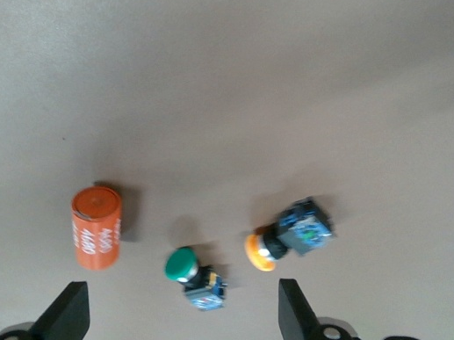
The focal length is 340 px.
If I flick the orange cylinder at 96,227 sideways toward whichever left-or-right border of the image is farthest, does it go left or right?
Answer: right
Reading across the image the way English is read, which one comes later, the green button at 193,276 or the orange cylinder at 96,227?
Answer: the green button
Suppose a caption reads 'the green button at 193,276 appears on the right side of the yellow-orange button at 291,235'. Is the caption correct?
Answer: no
